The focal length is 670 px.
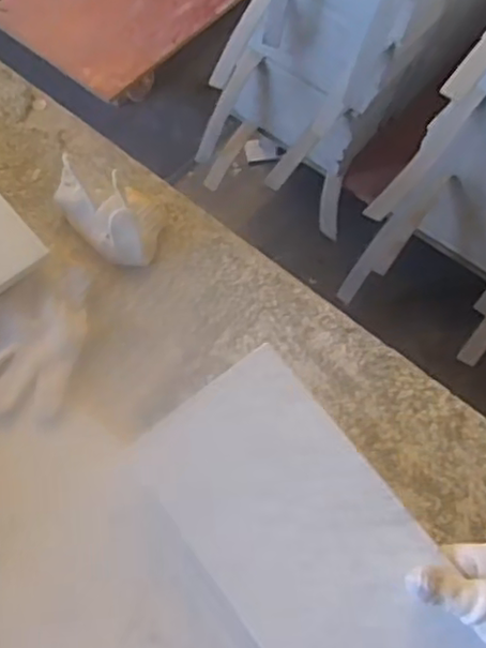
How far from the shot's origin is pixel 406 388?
26.56 inches

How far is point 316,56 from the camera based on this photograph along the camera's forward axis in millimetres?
1431

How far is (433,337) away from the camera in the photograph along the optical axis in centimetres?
152.6

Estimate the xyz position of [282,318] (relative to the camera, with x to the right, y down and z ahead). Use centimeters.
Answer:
(3.3, -0.2, 68.9)

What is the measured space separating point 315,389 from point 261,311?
0.315ft

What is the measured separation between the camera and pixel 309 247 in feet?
5.194

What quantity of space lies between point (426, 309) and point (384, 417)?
2.937ft

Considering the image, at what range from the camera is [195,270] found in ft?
2.302

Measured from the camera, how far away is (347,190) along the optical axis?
5.065 ft

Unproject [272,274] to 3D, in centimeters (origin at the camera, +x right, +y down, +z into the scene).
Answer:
(2.4, -4.7, 71.6)

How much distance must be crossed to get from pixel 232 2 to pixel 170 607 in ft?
4.965

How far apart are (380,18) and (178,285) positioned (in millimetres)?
808

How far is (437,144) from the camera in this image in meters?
1.351

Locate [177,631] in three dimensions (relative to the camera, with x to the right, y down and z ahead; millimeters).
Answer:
(-55, 251, 522)

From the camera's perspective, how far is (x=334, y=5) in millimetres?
1334

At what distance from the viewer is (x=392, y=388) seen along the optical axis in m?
0.671
